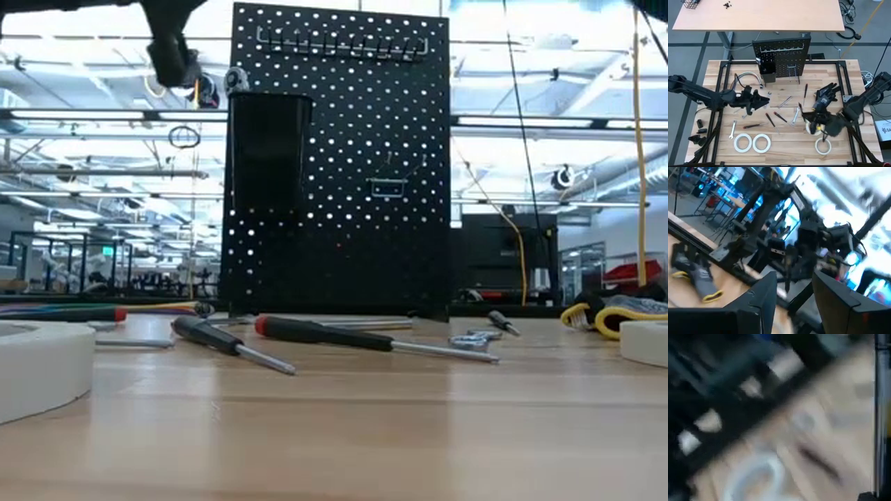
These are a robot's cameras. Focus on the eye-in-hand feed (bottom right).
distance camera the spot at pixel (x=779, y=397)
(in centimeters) 66.8 centimeters
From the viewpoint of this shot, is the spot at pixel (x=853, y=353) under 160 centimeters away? Yep
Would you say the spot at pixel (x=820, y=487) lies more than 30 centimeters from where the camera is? Yep
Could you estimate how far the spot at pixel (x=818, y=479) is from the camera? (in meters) 0.476 meters
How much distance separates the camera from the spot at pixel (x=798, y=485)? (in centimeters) 49.2 centimeters
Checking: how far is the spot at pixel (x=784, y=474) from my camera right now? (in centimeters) 51.0 centimeters
